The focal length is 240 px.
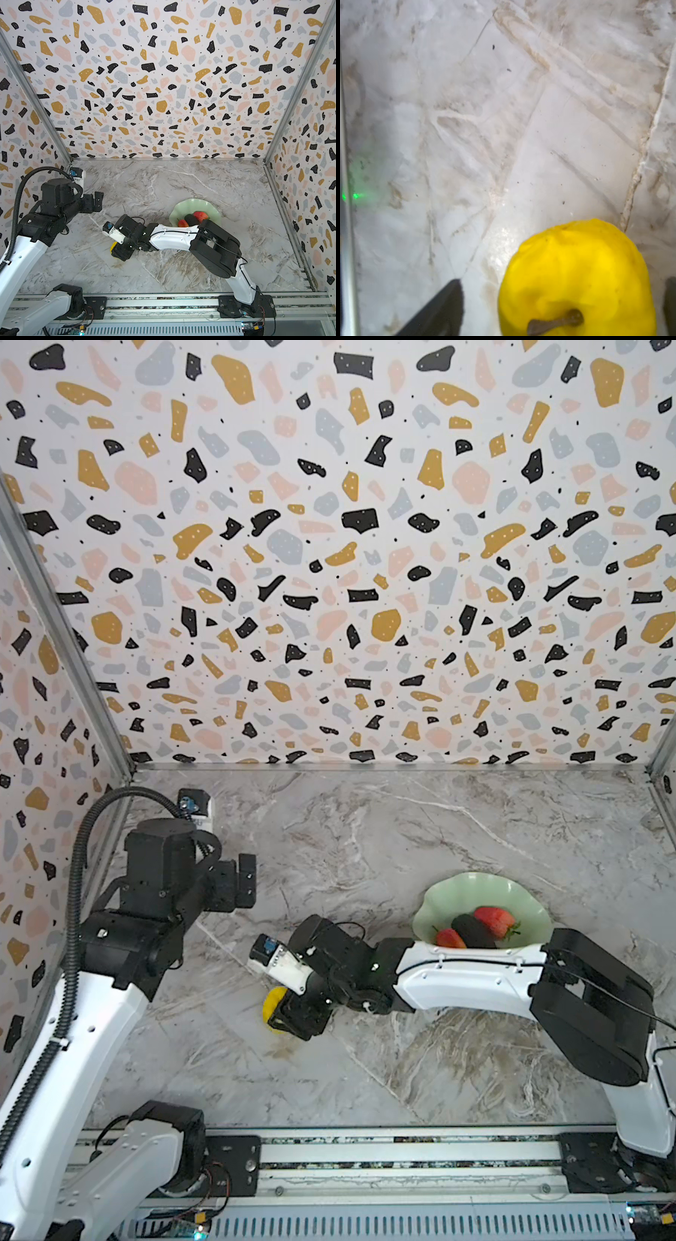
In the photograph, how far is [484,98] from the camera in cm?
18.8

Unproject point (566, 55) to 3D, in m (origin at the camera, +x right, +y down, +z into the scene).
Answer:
(0.044, -0.078, 0.166)

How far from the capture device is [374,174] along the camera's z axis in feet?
0.705

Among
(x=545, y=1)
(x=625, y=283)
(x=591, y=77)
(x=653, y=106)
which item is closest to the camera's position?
(x=625, y=283)

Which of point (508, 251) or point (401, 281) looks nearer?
point (508, 251)

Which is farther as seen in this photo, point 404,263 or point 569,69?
point 404,263

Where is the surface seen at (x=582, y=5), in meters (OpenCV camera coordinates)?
(0.058, -0.118, 0.169)

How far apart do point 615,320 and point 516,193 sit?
98mm

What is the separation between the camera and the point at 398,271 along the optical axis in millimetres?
187

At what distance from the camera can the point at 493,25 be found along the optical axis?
199 mm

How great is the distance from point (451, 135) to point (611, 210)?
127 mm

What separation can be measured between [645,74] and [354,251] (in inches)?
9.41

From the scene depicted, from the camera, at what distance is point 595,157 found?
0.471ft

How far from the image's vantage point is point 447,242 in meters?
0.176

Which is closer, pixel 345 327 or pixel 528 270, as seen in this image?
pixel 528 270

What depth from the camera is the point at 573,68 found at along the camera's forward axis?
16.2 cm

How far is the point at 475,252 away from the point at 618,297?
0.356ft

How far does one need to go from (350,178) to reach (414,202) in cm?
6.5

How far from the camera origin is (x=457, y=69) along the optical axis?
20.4 cm

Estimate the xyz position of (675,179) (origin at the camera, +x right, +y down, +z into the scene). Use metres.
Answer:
(0.099, 0.006, 0.121)

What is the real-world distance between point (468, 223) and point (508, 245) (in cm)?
3.2

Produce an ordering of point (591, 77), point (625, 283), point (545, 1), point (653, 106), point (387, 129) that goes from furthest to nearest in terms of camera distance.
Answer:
point (387, 129), point (545, 1), point (591, 77), point (653, 106), point (625, 283)

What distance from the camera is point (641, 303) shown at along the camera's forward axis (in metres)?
0.071
